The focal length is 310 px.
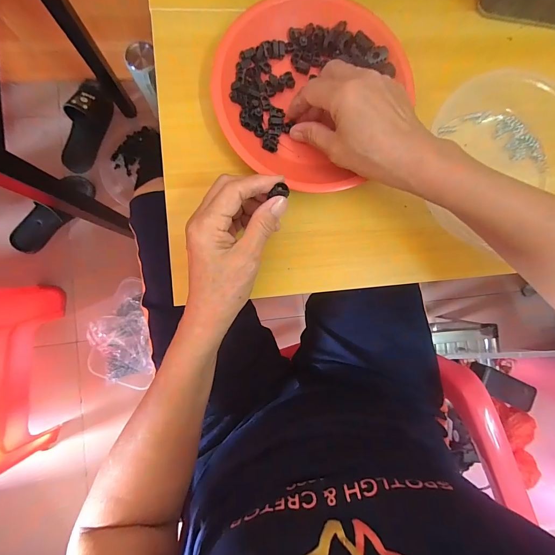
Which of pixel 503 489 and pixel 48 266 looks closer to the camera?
pixel 503 489

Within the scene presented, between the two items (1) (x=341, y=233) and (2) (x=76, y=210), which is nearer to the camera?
(1) (x=341, y=233)

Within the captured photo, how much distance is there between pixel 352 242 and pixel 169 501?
310 mm

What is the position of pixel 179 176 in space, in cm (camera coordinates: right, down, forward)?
(-10.0, -10.3, 30.8)

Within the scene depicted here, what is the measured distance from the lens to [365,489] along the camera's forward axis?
242mm

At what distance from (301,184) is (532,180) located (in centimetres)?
27.2

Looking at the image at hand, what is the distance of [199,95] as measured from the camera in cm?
30.9

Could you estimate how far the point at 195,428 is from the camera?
305 mm

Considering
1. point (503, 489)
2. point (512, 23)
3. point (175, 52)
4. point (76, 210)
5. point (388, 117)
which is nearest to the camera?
point (388, 117)

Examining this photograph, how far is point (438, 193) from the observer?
0.24 meters

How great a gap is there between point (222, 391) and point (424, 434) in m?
0.26

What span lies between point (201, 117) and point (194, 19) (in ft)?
0.35

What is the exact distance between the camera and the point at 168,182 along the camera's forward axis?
306 millimetres

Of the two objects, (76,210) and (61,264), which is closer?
(76,210)

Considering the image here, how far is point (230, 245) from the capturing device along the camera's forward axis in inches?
9.75

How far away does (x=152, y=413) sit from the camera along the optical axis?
0.28 meters

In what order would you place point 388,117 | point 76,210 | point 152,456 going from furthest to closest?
point 76,210 → point 152,456 → point 388,117

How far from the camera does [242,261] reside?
24.4 centimetres

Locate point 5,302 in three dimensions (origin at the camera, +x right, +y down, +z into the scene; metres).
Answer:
(-0.548, 0.048, 0.620)

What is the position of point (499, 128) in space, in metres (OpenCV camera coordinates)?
(0.247, -0.167, 0.338)

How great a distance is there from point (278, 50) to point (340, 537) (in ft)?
1.36

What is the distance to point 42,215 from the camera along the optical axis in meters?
0.75

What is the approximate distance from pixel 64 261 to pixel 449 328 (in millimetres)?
1042
